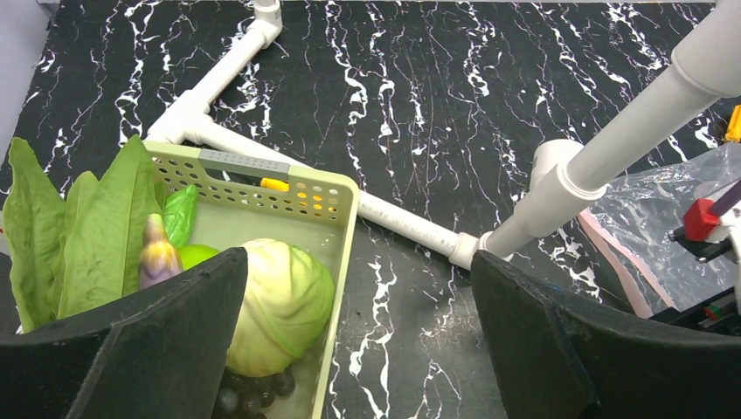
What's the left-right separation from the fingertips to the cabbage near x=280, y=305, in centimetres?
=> 5cm left
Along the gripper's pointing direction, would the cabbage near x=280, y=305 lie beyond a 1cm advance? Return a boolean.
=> true
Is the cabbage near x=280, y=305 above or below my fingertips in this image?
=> below
